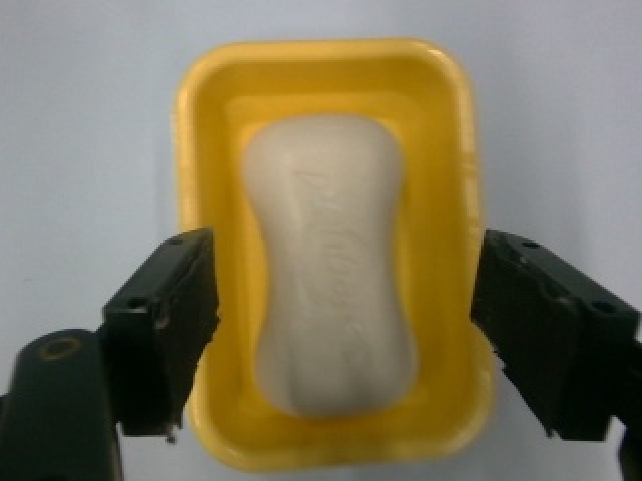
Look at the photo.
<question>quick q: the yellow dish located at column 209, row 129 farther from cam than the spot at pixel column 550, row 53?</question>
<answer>no</answer>
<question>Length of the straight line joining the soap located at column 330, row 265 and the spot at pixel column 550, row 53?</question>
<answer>about 13.4 centimeters</answer>
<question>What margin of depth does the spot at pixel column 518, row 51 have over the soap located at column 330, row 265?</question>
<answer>about 5.3 centimeters</answer>
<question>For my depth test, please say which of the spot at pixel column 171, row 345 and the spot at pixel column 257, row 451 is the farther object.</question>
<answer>the spot at pixel column 257, row 451</answer>
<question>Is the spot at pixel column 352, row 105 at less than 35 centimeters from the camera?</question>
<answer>yes</answer>
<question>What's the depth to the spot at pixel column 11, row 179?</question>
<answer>about 15.7 centimeters</answer>
